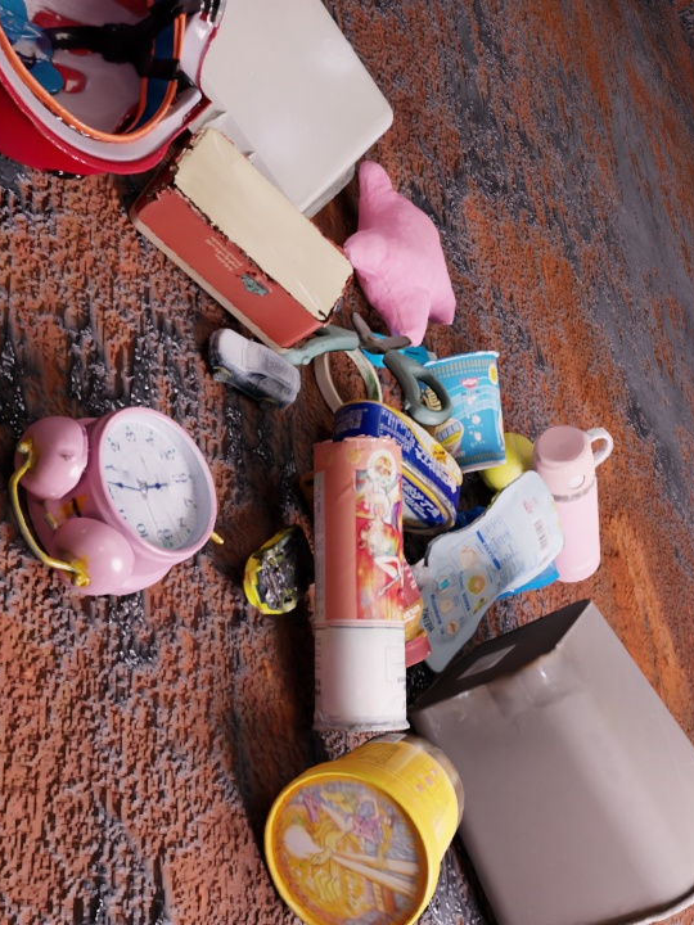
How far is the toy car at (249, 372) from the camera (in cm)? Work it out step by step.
Edge pixels: (208, 344), (299, 390)
Real size: about 8.1 cm
Size in the image = sqrt((299 - 208)^2 + (390 - 344)^2) = 102 px
Focal length: about 1180 px
Depth = focal length * real size / size in the image = 1180 * 8.1 / 102 = 93.7 cm
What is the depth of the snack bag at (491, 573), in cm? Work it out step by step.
Edge pixels: (533, 471), (431, 669)
Real size: about 20.1 cm
Size in the image = sqrt((533 - 431)^2 + (669 - 471)^2) = 223 px
Depth = focal length * real size / size in the image = 1180 * 20.1 / 223 = 106.4 cm
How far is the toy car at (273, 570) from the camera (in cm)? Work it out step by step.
Edge pixels: (284, 527), (284, 614)
Real size: about 6.4 cm
Size in the image = 614 - 527 = 87 px
Depth = focal length * real size / size in the image = 1180 * 6.4 / 87 = 86.8 cm
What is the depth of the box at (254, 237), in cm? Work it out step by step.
Edge pixels: (161, 171), (326, 321)
Real size: about 17.4 cm
Size in the image = sqrt((326 - 161)^2 + (321 - 171)^2) = 223 px
Depth = focal length * real size / size in the image = 1180 * 17.4 / 223 = 92.1 cm
